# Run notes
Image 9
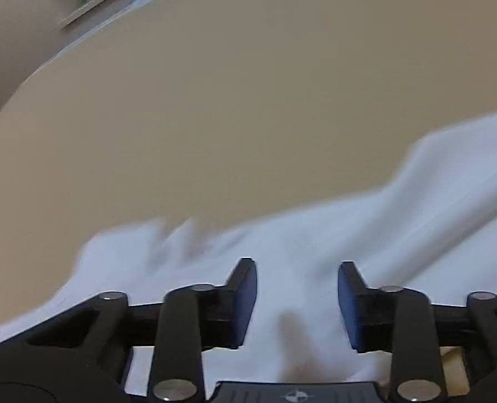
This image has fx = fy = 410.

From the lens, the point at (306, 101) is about 39 cm away.
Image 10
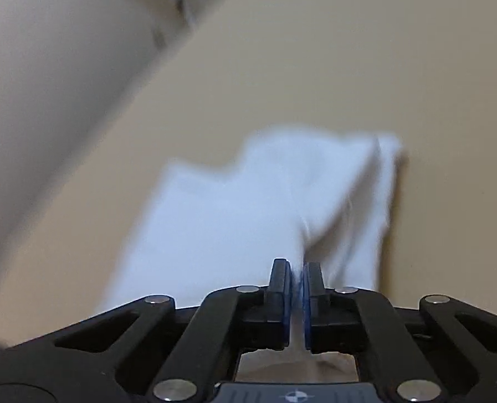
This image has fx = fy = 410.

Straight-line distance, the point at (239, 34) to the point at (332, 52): 40 cm.
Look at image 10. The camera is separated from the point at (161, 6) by 219 cm.
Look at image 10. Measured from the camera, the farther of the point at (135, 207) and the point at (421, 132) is the point at (135, 207).
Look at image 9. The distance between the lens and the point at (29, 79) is 124 cm.
